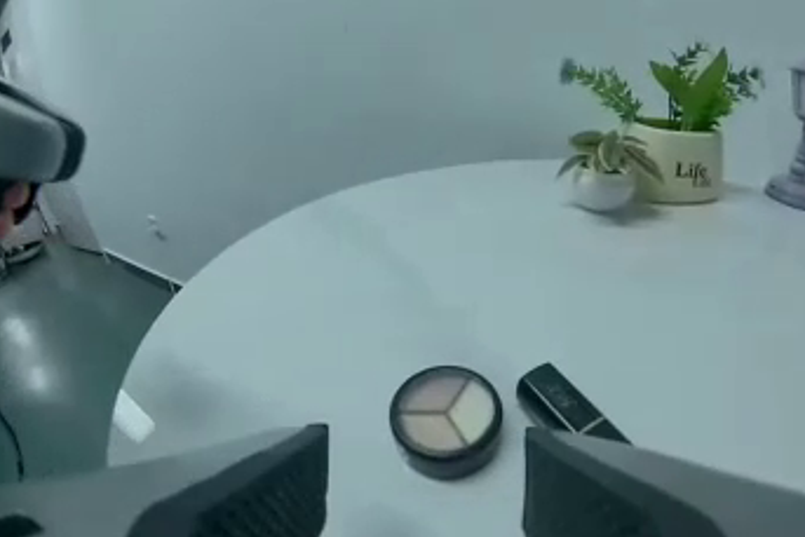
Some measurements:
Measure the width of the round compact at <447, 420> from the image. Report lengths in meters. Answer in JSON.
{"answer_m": 0.047}
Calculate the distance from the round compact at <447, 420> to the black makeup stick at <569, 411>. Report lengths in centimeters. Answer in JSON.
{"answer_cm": 5.1}
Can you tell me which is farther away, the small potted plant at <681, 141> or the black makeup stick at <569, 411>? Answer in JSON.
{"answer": "small potted plant"}
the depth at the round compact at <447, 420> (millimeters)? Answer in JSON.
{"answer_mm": 144}
